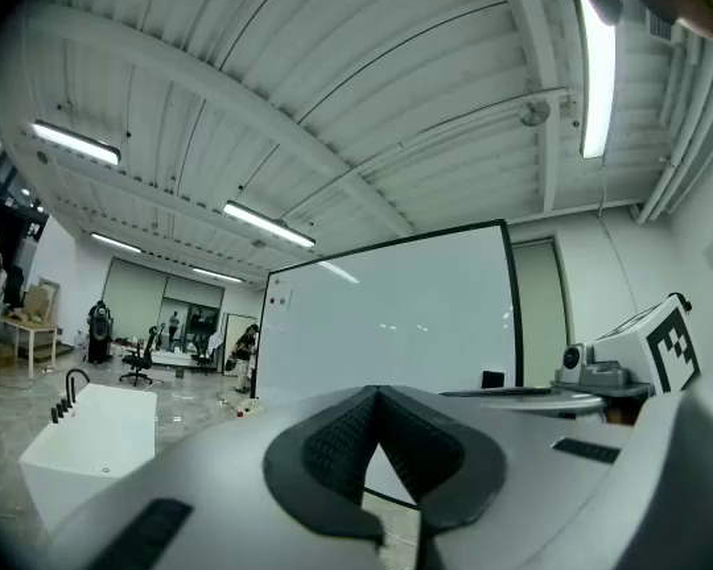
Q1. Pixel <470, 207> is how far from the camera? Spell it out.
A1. two hundred fourteen centimetres

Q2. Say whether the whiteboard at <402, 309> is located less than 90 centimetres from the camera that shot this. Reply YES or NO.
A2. YES

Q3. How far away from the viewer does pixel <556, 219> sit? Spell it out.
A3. one hundred seventy-nine centimetres

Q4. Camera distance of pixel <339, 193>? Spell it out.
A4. two hundred twenty centimetres

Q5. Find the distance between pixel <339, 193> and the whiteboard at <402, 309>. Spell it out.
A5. one hundred ninety-six centimetres

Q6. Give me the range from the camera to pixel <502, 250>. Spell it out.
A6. fifty centimetres

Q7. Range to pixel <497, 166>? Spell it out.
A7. one hundred forty-nine centimetres

